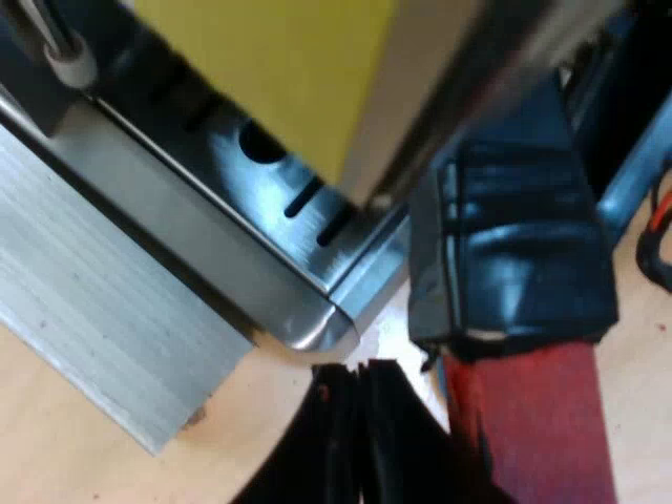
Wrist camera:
<question>Depth estimate for the wooden table at (x=64, y=441), please. Answer in mm. No need to be exact.</question>
<answer>The depth is 264 millimetres.</answer>
<question>Give me the range from the camera to the spot at pixel (x=339, y=355). Answer in mm. No need to be exact.</question>
<answer>About 254 millimetres from the camera.</answer>
<question>Could you work out the distance between the spot at pixel (x=184, y=345) and the wooden table at (x=64, y=441), in mm? No need to be exact.</question>
<answer>I'd say 81 millimetres.</answer>
<question>How do the spot at pixel (x=184, y=345) and the spot at pixel (x=645, y=427) compare, which is closer to the camera?</question>
<answer>The spot at pixel (x=184, y=345) is in front.</answer>
<question>how far away is the spot at pixel (x=185, y=317) from the spot at pixel (x=339, y=355)
Answer in mm. No need to be exact.</question>
<answer>~63 millimetres</answer>
<question>is the spot at pixel (x=381, y=222) closer than 200 millimetres to the camera
(yes/no)</question>
<answer>no</answer>
<question>For this image, determine the depth of the spot at pixel (x=185, y=317). Answer in mm. No need to be exact.</question>
<answer>Depth: 229 millimetres.</answer>
